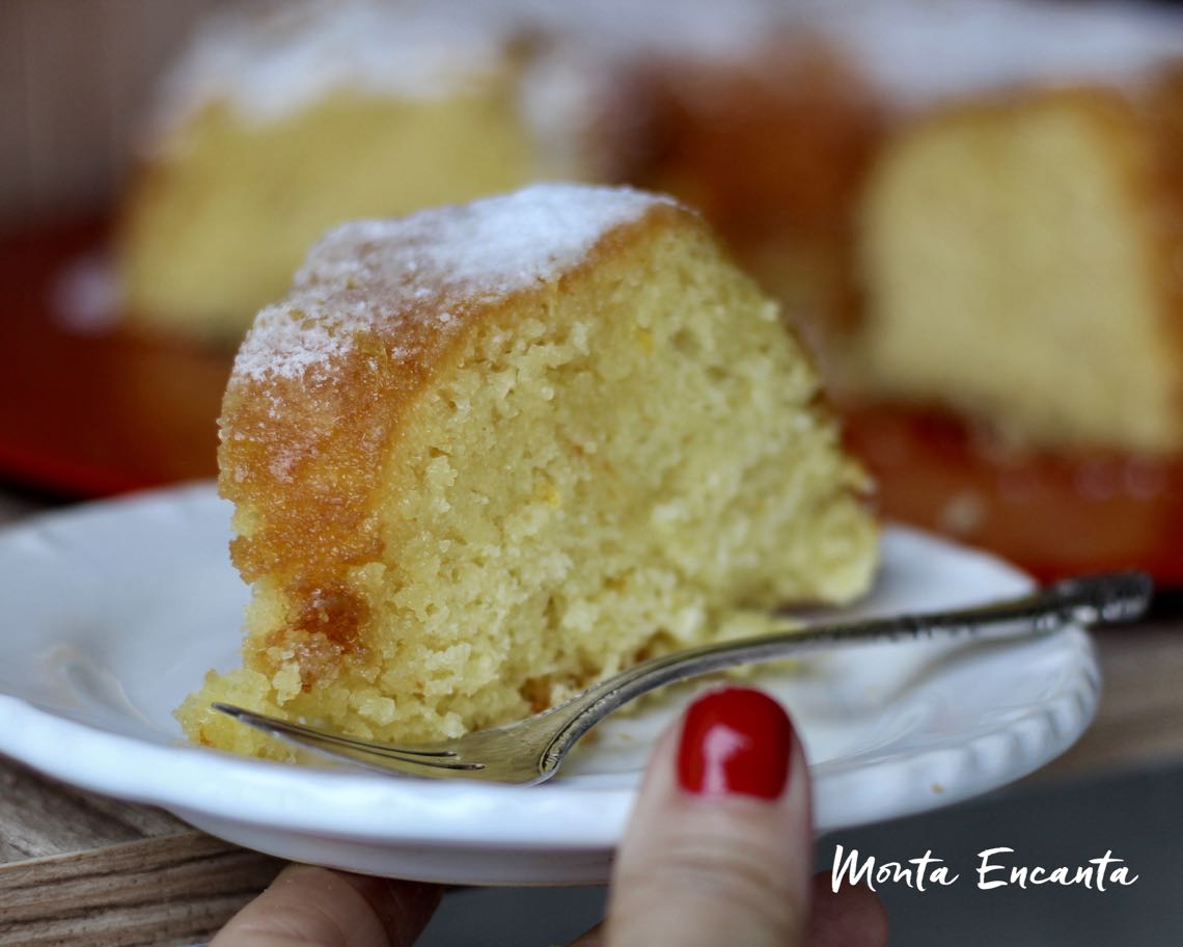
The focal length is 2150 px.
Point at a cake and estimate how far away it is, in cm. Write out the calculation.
Position in the image: (515, 464)
Endpoints: (236, 564), (813, 370)
Span in the image = √((813 − 236)² + (564 − 370)²) = 609 px
Actual span ≈ 8.6 cm
Distance = focal length × actual span ÷ span in the image = 2150 × 8.6 ÷ 609 = 30.4 cm
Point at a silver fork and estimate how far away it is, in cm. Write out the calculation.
Position in the image: (589, 707)
Endpoints: (242, 721), (1150, 586)
Span in the image = √((1150 − 242)² + (721 − 586)²) = 918 px
Actual span ≈ 12.5 cm
Distance = focal length × actual span ÷ span in the image = 2150 × 12.5 ÷ 918 = 29.3 cm
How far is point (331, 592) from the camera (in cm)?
28.2
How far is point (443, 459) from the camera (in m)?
0.289
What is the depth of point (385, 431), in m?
0.282
